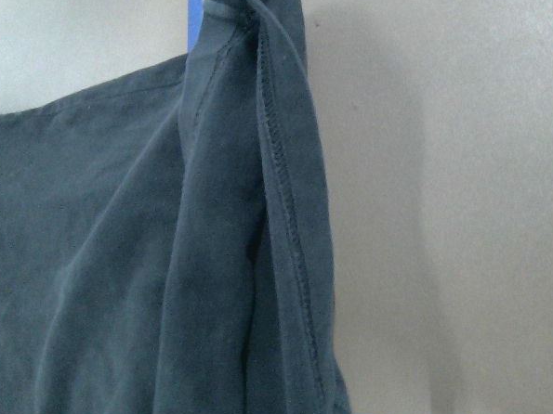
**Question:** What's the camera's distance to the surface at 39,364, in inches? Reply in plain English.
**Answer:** Along the camera's viewing axis, the surface at 39,364 is 9.6 inches out.

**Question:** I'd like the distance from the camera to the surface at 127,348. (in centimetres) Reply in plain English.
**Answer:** Looking through the camera, the surface at 127,348 is about 21.3 centimetres away.

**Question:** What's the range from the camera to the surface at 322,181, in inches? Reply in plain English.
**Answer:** Relative to the camera, the surface at 322,181 sits at a depth of 6.9 inches.

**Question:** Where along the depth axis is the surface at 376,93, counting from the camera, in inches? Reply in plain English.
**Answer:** Relative to the camera, the surface at 376,93 sits at a depth of 7.7 inches.

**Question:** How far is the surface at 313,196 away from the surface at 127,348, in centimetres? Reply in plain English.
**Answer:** The surface at 313,196 and the surface at 127,348 sit about 12.2 centimetres from each other.

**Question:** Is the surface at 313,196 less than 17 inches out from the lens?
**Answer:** Yes.

